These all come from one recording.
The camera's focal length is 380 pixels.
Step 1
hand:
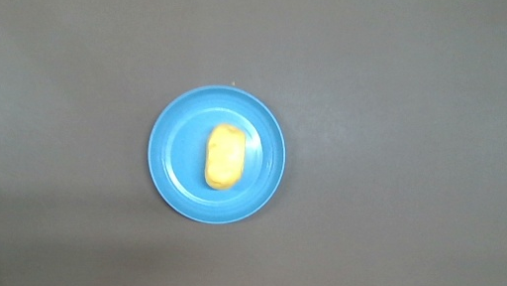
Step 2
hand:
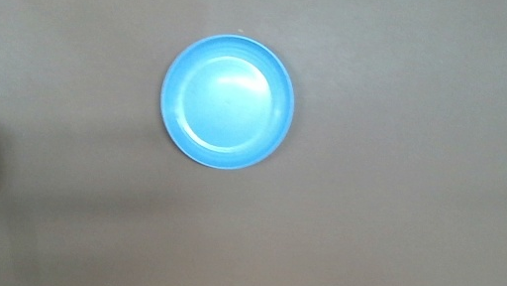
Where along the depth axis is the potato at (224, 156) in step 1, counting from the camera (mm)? About 521 millimeters
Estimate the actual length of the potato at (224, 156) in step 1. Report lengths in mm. About 89 millimeters
